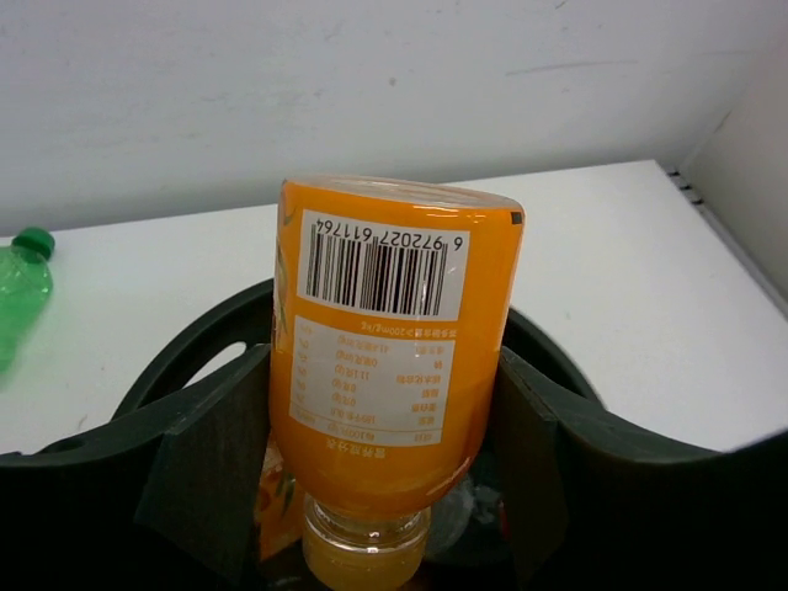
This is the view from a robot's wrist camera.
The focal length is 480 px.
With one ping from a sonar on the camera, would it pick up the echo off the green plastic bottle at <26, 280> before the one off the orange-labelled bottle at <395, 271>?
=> No.
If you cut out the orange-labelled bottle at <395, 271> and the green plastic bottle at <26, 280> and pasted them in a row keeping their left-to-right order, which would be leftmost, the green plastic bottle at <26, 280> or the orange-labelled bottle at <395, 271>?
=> The green plastic bottle.
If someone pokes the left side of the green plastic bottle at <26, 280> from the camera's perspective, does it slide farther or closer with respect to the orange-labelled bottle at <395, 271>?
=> Closer.
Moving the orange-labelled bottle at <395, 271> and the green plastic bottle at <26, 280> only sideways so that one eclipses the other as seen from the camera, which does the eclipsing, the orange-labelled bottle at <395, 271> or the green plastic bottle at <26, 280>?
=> The orange-labelled bottle.
